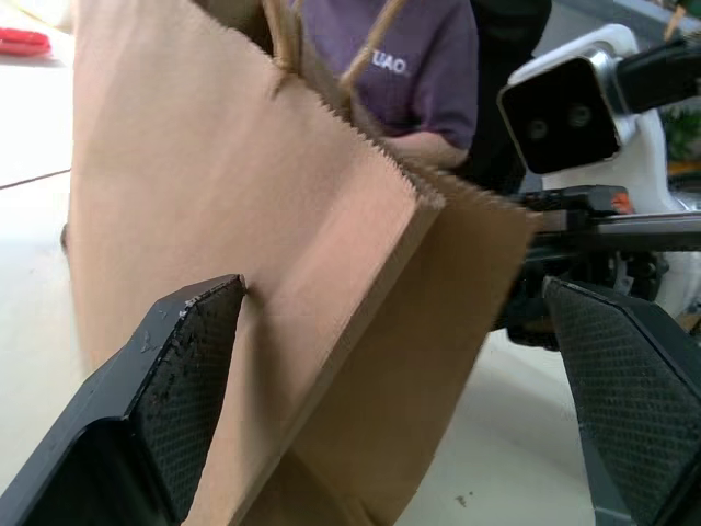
the spot at pixel column 410, row 118 depth from viewpoint	856 mm
farther of the spot at pixel column 500, row 231 and the spot at pixel column 619, row 100	the spot at pixel column 619, row 100
the spot at pixel column 312, row 140 or the spot at pixel column 659, row 479 in front	the spot at pixel column 659, row 479
depth to the spot at pixel column 329, row 305	83 mm
depth reading for the spot at pixel column 227, row 72	108 mm
